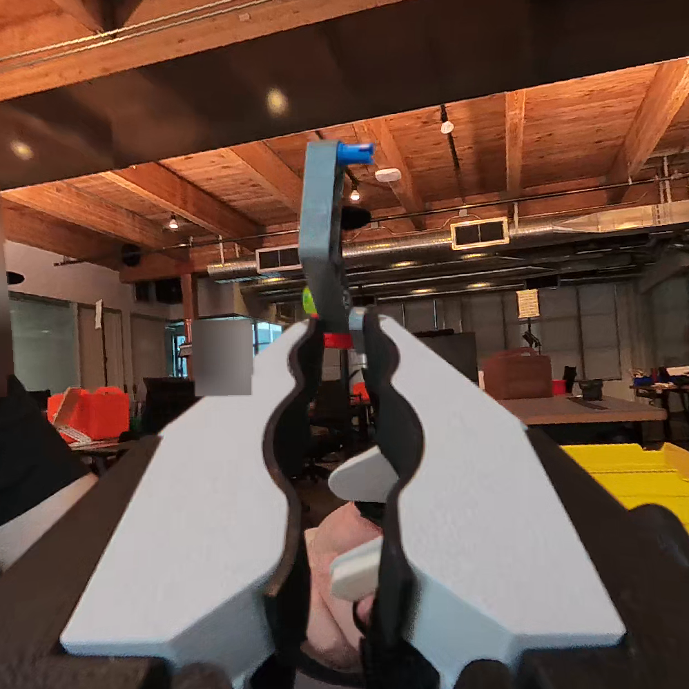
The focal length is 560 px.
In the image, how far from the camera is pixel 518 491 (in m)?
0.082

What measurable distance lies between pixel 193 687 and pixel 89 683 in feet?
0.039

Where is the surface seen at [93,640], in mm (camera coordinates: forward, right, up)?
(63, -29, -34)

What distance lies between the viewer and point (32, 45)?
3.881m

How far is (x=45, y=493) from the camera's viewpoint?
443mm

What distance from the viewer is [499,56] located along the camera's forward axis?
3364 millimetres

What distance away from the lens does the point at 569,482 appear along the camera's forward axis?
8.3cm

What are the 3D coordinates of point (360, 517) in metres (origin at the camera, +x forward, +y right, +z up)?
(0.277, 0.008, -0.089)

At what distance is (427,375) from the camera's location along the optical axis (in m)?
0.109

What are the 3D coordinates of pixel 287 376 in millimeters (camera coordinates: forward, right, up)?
(109, -11, -7)

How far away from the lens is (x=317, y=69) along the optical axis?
349.8cm

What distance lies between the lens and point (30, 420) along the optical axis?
0.463 meters

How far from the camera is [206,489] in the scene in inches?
3.26
